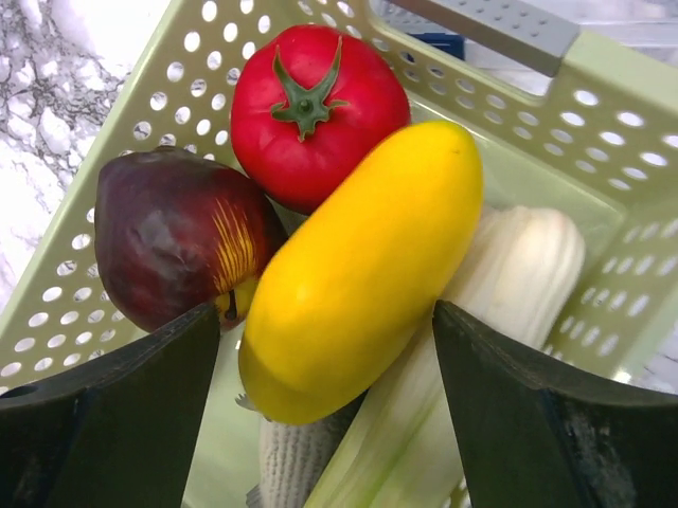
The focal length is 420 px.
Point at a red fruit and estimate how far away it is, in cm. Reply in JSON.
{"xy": [189, 233], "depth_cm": 14.7}
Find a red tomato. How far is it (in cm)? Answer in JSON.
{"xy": [307, 121], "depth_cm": 15.1}
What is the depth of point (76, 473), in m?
0.069
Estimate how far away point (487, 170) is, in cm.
20.1
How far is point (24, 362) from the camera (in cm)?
20.6
